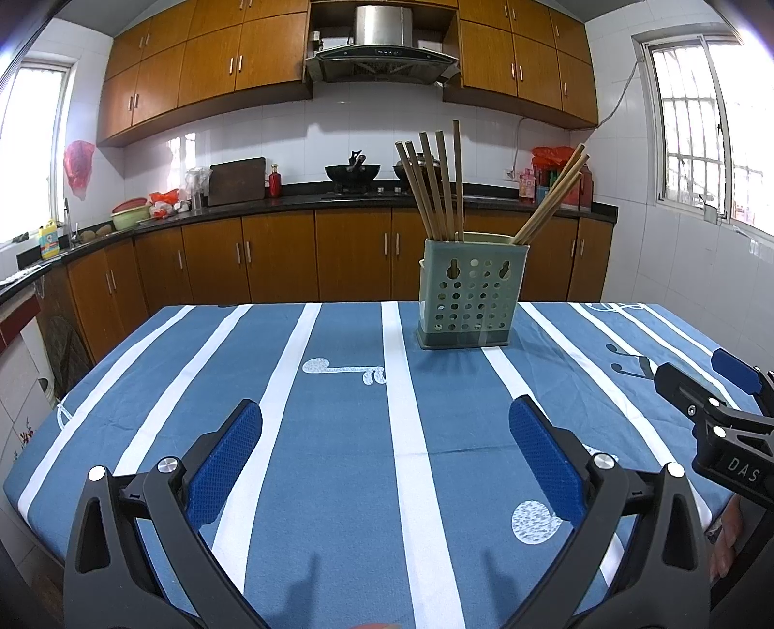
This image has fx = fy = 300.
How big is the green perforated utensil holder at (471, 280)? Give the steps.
True size: about 15.5 cm
Edges: (470, 347), (475, 232)
Size in pixels = sqrt((475 - 470)^2 + (347 - 232)^2) = 115 px
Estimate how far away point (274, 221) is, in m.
1.350
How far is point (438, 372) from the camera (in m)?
0.341
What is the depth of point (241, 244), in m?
1.371
